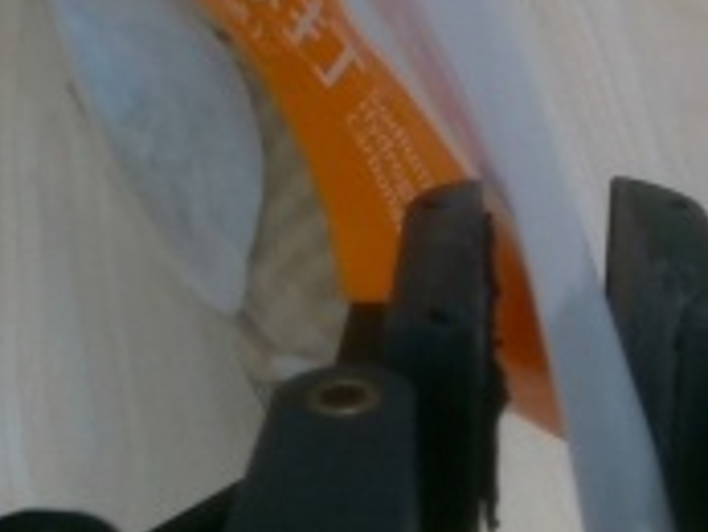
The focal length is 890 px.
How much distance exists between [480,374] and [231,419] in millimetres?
167

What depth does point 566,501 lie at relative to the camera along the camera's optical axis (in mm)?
217

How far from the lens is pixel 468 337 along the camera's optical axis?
0.074 meters

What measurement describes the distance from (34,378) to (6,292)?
2.6 centimetres

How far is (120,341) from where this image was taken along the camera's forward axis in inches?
9.67

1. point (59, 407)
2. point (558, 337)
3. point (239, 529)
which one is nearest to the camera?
point (239, 529)

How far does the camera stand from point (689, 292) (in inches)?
2.97

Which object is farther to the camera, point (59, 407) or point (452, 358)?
point (59, 407)

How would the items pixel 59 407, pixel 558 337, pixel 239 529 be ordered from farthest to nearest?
pixel 59 407, pixel 558 337, pixel 239 529

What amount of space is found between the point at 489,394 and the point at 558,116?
0.605 ft

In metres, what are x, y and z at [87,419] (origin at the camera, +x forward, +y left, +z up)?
(0.241, 0.066, -0.039)

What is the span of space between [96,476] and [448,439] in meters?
0.179

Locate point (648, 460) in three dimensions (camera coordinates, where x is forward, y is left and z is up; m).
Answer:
(0.076, -0.026, -0.017)

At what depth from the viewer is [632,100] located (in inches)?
9.69

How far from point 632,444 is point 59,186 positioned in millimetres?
218

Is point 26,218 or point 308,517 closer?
point 308,517

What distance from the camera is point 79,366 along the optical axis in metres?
0.245

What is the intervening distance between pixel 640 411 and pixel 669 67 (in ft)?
0.642

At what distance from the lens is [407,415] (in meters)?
0.068

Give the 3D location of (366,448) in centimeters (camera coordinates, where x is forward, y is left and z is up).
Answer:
(6.5, -0.1, -1.3)

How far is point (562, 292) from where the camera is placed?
0.080 metres

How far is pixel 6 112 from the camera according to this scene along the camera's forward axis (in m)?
0.272
